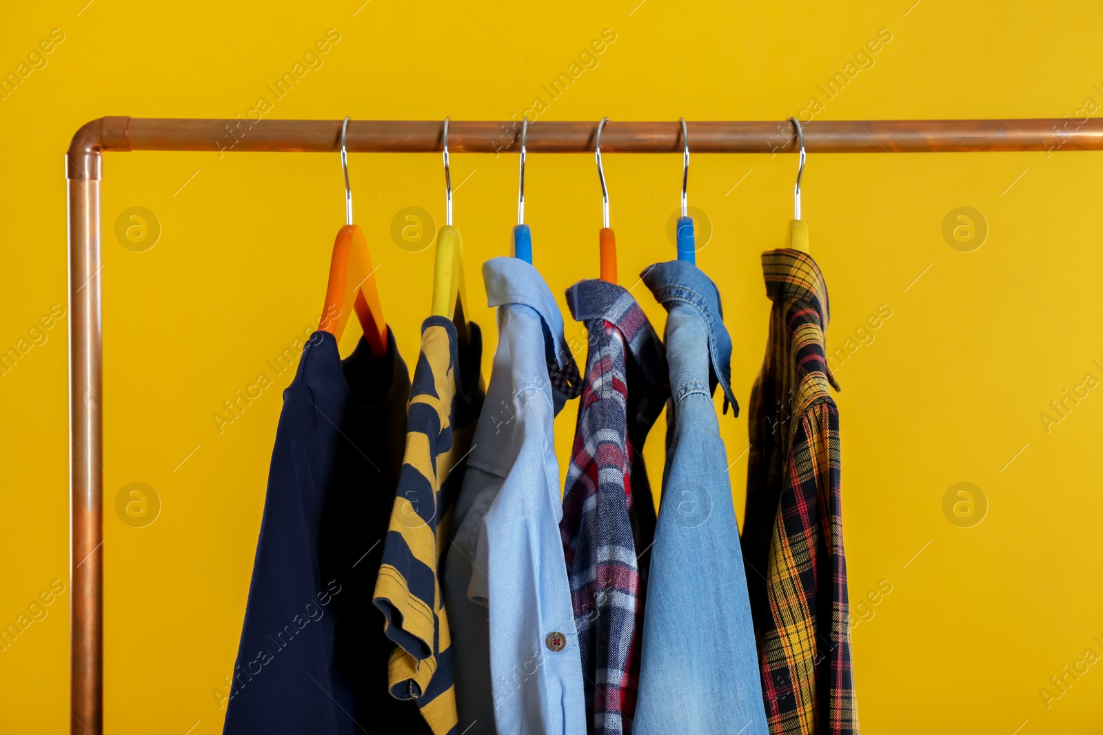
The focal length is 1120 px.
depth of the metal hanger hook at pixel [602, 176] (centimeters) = 79.4
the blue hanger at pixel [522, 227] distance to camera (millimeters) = 807
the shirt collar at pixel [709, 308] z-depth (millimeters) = 765
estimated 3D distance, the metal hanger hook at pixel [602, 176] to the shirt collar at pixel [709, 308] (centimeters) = 12.2
